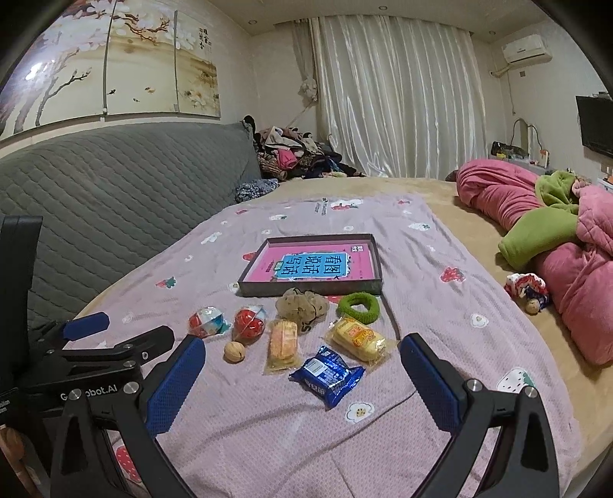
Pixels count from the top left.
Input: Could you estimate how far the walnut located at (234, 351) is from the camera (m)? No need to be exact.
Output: ~0.33 m
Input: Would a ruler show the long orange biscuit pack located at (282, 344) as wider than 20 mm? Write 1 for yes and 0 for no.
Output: 1
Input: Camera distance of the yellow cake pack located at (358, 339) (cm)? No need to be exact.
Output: ~30 cm
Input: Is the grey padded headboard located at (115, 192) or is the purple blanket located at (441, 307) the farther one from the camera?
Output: The grey padded headboard
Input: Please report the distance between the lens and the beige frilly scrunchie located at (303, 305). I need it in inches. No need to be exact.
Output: ~14 in
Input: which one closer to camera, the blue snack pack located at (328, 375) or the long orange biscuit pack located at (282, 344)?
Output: The blue snack pack
